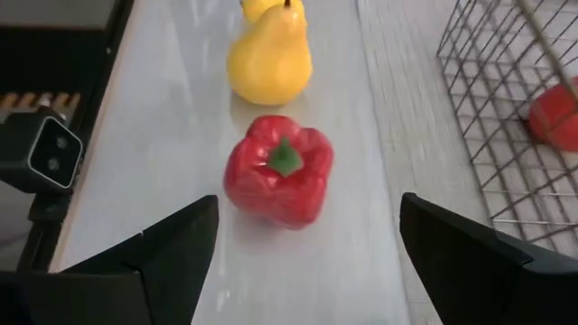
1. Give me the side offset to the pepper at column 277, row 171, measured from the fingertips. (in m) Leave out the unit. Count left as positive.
+0.016
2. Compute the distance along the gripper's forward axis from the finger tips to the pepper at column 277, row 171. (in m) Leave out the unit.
0.064
